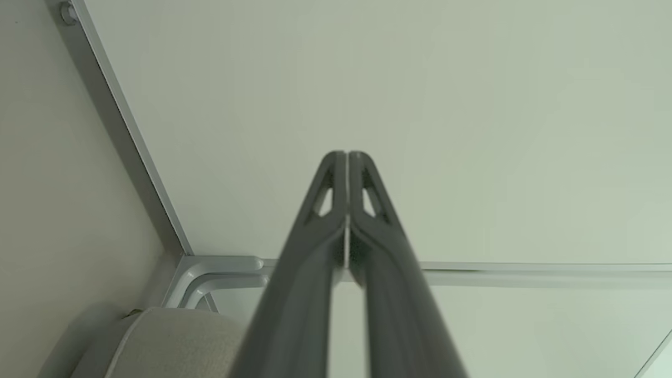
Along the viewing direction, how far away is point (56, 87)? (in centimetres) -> Point (56, 87) appears at a camera distance of 61.2 centimetres.
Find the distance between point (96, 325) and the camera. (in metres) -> From the lens, point (96, 325) is about 0.739 metres away.
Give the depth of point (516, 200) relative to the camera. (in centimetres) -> From where the picture was taken, point (516, 200) is about 73.0 centimetres away.
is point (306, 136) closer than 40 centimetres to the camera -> no
